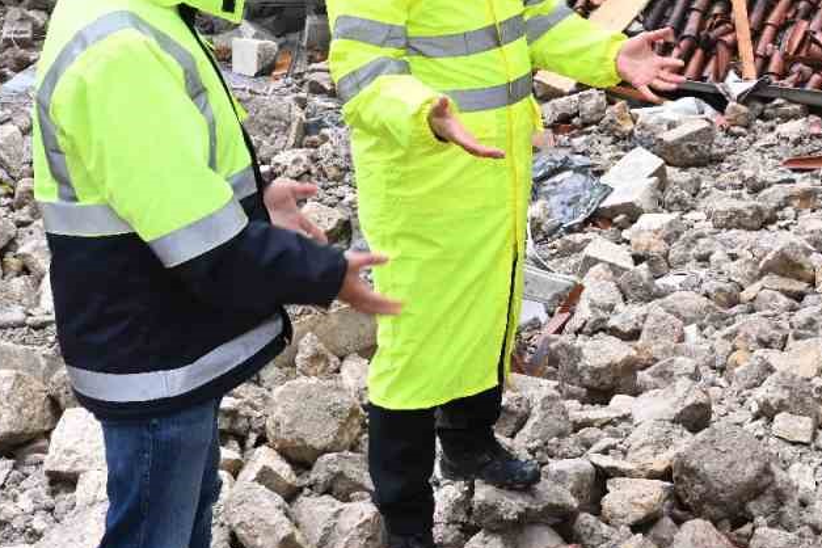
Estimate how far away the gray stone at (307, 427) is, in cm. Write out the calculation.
Endpoints: (264, 422), (363, 422)
Actual size ≈ 31.0 cm
Size in pixels = 363 - 264 = 99 px
Focal length ≈ 1410 px
Depth = focal length · actual size / size in pixels = 1410 · 31.0 / 99 = 441.5 cm
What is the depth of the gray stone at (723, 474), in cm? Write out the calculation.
Endpoints: (671, 474), (775, 474)
Actual size ≈ 29.3 cm
Size in pixels = 775 - 671 = 104 px
Depth = focal length · actual size / size in pixels = 1410 · 29.3 / 104 = 397.2 cm
